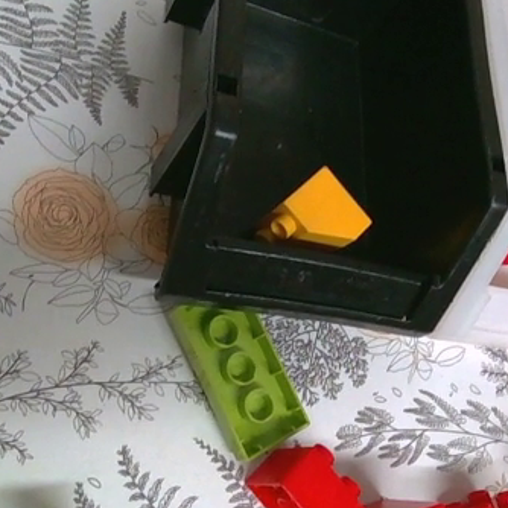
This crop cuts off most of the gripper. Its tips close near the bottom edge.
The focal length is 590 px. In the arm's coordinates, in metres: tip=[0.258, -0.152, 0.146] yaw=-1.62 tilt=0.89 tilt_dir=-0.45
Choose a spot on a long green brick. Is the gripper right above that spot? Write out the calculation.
Long green brick: at (238, 377)
Spot straight below the gripper: (89, 495)
Offset right in the picture ≈ 0.053 m
Offset up in the picture ≈ 0.043 m
Picture right, in the arm's axes = (cos(yaw), sin(yaw)) = (cos(-1.62), sin(-1.62)) = (-0.049, -0.999)
Picture up, in the arm's axes = (-sin(yaw), cos(yaw)) = (0.999, -0.049)
Move = offset right · picture right + offset up · picture up = 0.053 · (-0.049, -0.999) + 0.043 · (0.999, -0.049) = (0.040, -0.055) m
Target = tip + move = (0.258, -0.152) + (0.040, -0.055) = (0.298, -0.207) m
Length of the move = √(0.040² + (-0.055)²) = 0.068 m
Lined up (within 0.02 m)? 0.068 ≥ 0.02, so no
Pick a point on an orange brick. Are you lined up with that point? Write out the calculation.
Orange brick: at (321, 210)
Spot straight below the gripper: (89, 495)
Offset right in the picture ≈ 0.079 m
Offset up in the picture ≈ 0.108 m
Picture right, in the arm's axes = (cos(yaw), sin(yaw)) = (cos(-1.62), sin(-1.62)) = (-0.049, -0.999)
Picture up, in the arm's axes = (-sin(yaw), cos(yaw)) = (0.999, -0.049)
Move = offset right · picture right + offset up · picture up = 0.079 · (-0.049, -0.999) + 0.108 · (0.999, -0.049) = (0.104, -0.084) m
Target = tip + move = (0.258, -0.152) + (0.104, -0.084) = (0.362, -0.236) m
Length of the move = √(0.104² + (-0.084)²) = 0.134 m
Lined up (within 0.02 m)? 0.134 ≥ 0.02, so no
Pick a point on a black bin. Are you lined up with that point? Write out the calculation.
Black bin: at (358, 35)
Spot straight below the gripper: (89, 495)
Offset right in the picture ≈ 0.124 m
Offset up in the picture ≈ 0.231 m
Picture right, in the arm's axes = (cos(yaw), sin(yaw)) = (cos(-1.62), sin(-1.62)) = (-0.049, -0.999)
Picture up, in the arm's axes = (-sin(yaw), cos(yaw)) = (0.999, -0.049)
Move = offset right · picture right + offset up · picture up = 0.124 · (-0.049, -0.999) + 0.231 · (0.999, -0.049) = (0.225, -0.135) m
Target = tip + move = (0.258, -0.152) + (0.225, -0.135) = (0.483, -0.287) m
Length of the move = √(0.225² + (-0.135)²) = 0.262 m
Lined up (within 0.02 m)? 0.262 ≥ 0.02, so no
